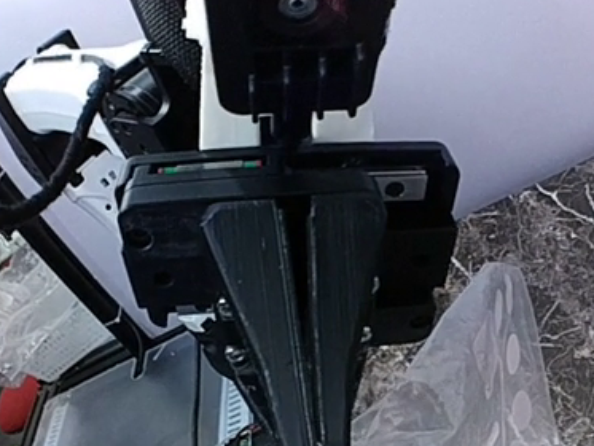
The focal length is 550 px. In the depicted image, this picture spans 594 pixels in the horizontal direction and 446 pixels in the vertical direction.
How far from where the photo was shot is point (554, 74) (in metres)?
0.659

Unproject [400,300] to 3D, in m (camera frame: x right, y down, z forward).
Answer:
(0.034, 0.025, 0.177)

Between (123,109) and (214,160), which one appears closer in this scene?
(214,160)

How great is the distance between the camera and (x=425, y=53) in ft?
2.115

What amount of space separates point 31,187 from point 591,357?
2.355 feet

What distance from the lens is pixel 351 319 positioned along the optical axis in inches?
4.88

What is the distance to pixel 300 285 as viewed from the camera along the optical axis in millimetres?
132

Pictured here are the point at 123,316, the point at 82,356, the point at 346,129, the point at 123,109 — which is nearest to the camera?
the point at 346,129

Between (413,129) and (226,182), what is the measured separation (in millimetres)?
582

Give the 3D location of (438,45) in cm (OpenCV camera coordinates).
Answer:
(17.1, -22.4, 64.1)

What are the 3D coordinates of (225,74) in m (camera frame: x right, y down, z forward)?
(-0.015, -0.031, 0.111)

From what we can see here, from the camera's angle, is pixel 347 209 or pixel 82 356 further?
pixel 82 356

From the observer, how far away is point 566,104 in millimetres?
678

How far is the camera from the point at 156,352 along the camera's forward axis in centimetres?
81.5

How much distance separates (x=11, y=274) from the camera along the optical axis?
1.111 m

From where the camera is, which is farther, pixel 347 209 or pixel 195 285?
pixel 195 285

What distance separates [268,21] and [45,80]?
0.333 metres

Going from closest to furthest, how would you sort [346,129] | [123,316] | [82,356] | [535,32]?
[346,129]
[535,32]
[123,316]
[82,356]

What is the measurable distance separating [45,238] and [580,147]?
2.555ft

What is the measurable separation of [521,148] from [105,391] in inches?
28.58

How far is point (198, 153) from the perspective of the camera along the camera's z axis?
159 mm

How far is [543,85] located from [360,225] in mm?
644

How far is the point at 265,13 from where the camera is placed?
97 millimetres
